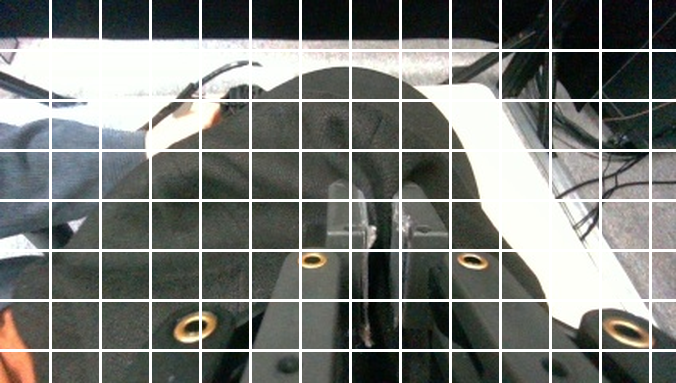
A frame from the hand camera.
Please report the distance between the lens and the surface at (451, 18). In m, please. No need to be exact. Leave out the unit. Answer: 1.4
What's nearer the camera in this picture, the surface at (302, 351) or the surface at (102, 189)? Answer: surface at (302, 351)
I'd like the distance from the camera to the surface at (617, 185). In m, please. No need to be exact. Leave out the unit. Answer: 1.3
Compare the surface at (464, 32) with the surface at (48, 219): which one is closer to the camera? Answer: surface at (48, 219)
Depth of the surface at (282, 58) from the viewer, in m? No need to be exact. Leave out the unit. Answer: 1.4
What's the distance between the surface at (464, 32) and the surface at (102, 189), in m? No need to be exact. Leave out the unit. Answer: 1.5
